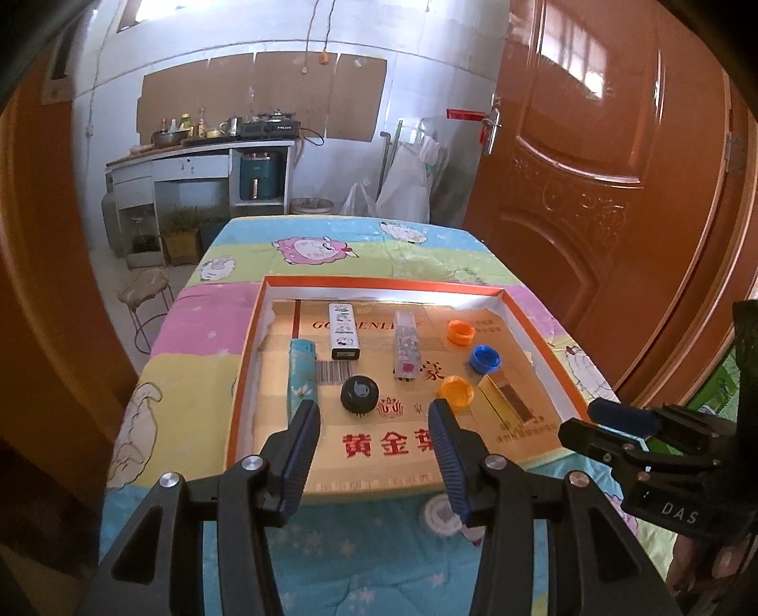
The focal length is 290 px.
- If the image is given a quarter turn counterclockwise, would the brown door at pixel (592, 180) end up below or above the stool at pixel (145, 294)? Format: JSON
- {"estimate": "above"}
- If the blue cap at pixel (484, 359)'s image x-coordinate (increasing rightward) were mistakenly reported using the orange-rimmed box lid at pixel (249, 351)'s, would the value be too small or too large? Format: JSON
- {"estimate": "too small"}
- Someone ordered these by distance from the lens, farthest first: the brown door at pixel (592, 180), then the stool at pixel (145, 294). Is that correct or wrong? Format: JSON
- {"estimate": "wrong"}
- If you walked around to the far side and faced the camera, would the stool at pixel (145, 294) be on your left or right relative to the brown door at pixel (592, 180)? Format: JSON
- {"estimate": "right"}
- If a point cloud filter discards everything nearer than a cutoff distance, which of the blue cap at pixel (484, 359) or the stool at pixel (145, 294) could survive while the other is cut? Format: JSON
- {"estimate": "the stool"}
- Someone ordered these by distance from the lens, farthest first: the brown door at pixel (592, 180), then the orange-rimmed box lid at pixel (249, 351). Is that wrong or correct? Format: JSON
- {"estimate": "correct"}
